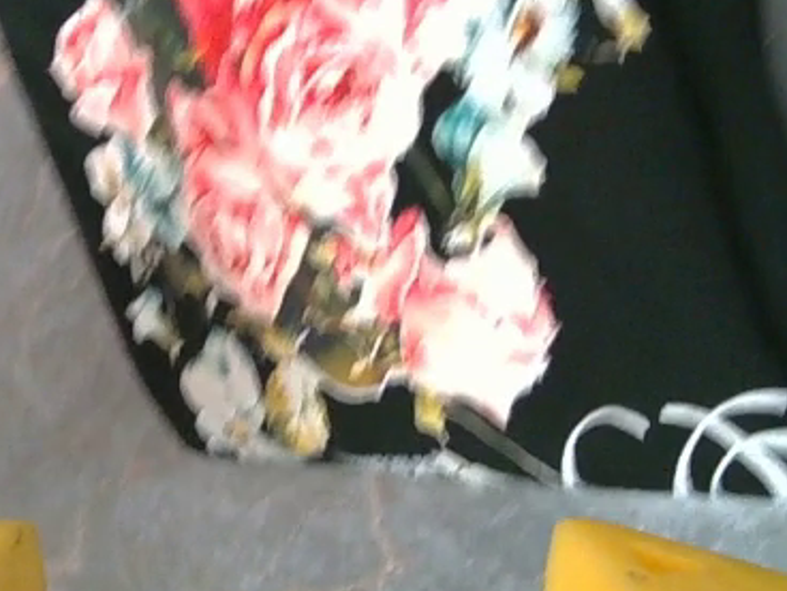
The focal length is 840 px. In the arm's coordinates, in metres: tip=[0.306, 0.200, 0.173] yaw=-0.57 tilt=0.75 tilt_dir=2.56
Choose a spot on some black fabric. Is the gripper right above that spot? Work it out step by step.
Black fabric: pixel (674, 234)
Spot straight below the gripper: (686, 228)
Gap right in the picture ≈ -0.003 m
Gap up in the picture ≈ -0.002 m
Picture right, in the arm's axes = (cos(yaw), sin(yaw)) = (cos(-0.57), sin(-0.57)) = (0.842, -0.540)
Picture up, in the arm's axes = (-sin(yaw), cos(yaw)) = (0.540, 0.842)
Move = gap right × picture right + gap up × picture up = -0.003 × (0.842, -0.540) + (-0.002) × (0.540, 0.842) = (-0.004, 0.000) m
New position = tip + move = (0.306, 0.200) + (-0.004, 0.000) = (0.302, 0.200) m
Distance to move = √((-0.004)² + 0.000²) = 0.004 m
Lined up (within 0.02 m)? 0.004 < 0.02, so yes
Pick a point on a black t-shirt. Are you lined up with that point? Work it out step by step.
Black t-shirt: pixel (383, 24)
Spot straight below the gripper: (686, 228)
Gap right in the picture ≈ -0.082 m
Gap up in the picture ≈ 0.032 m
Picture right, in the arm's axes = (cos(yaw), sin(yaw)) = (cos(-0.57), sin(-0.57)) = (0.842, -0.540)
Picture up, in the arm's axes = (-sin(yaw), cos(yaw)) = (0.540, 0.842)
Move = gap right × picture right + gap up × picture up = -0.082 × (0.842, -0.540) + 0.032 × (0.540, 0.842) = (-0.052, 0.071) m
New position = tip + move = (0.306, 0.200) + (-0.052, 0.071) = (0.254, 0.271) m
Distance to move = √((-0.052)² + 0.071²) = 0.088 m
Lined up (within 0.02 m)? 0.088 ≥ 0.02, so no
